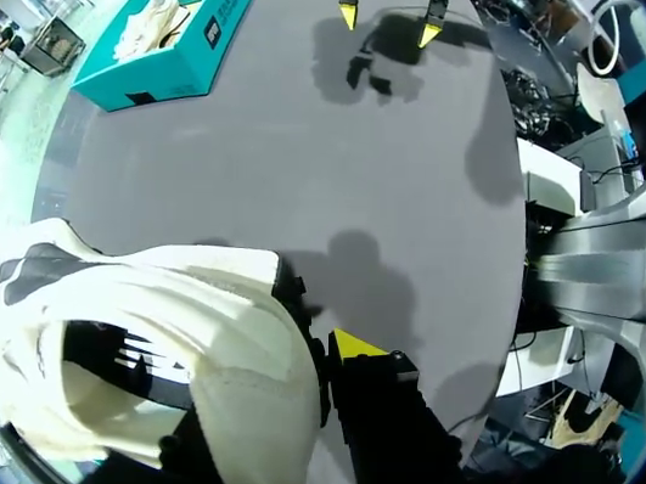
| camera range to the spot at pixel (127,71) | 265 mm. |
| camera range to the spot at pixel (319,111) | 384 mm. |
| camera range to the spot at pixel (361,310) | 366 mm. |
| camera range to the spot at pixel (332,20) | 398 mm. |
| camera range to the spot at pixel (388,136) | 382 mm. |
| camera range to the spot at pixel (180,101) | 385 mm. |
